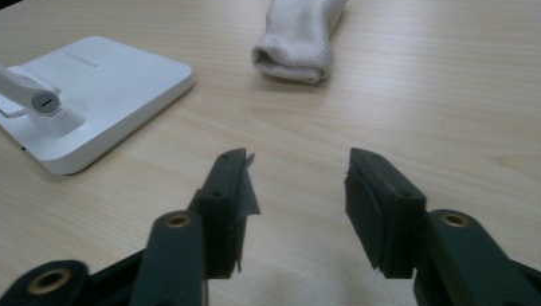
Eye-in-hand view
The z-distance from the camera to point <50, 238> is 0.154m.
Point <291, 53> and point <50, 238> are 0.186m apart.
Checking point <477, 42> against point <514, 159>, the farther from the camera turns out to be point <477, 42>.
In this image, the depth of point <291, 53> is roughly 0.209m.
